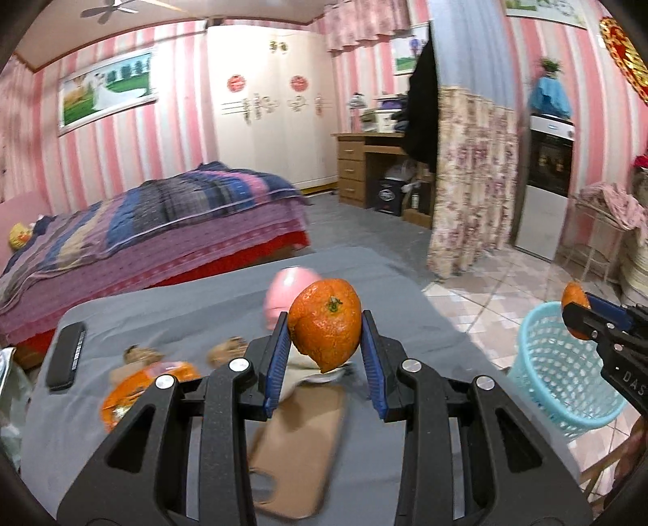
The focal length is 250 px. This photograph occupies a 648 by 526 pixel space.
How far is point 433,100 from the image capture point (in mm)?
1213

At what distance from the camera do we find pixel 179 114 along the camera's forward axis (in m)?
2.216

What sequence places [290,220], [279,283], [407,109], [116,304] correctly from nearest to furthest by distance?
[279,283] → [116,304] → [290,220] → [407,109]

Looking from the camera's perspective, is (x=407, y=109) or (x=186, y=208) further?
(x=407, y=109)

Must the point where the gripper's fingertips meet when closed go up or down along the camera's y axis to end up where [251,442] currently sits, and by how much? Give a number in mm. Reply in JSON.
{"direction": "down", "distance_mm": 143}

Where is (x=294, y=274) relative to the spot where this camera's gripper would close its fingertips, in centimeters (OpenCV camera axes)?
(-3.7, -1.3, 18.8)

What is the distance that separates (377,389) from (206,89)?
10.477 feet

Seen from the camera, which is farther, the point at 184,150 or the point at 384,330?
the point at 184,150

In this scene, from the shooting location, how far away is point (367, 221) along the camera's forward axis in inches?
82.54

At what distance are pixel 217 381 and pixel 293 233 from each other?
1.305 m

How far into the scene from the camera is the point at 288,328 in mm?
106

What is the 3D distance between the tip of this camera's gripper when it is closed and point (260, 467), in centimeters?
17.0

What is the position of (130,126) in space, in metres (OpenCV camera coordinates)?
(-2.185, -1.483, 1.891)

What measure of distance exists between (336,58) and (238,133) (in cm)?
168.1

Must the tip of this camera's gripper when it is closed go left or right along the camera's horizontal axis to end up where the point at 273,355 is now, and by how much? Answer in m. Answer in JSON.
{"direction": "left", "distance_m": 0.018}

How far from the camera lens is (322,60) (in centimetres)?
241.5

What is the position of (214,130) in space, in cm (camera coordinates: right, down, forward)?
(-108.0, -125.5, 208.3)

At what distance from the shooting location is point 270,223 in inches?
49.63

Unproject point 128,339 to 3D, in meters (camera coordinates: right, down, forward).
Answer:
(-0.310, 0.130, 0.291)

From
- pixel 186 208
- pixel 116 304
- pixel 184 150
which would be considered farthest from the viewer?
pixel 184 150

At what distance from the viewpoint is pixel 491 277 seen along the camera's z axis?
121.8cm

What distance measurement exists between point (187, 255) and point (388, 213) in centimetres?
175.7

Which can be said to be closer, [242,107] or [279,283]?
[279,283]

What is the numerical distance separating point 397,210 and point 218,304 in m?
2.039

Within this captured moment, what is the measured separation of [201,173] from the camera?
5.717ft

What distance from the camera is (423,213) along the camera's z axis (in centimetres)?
194.0

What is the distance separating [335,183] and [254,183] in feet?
6.896
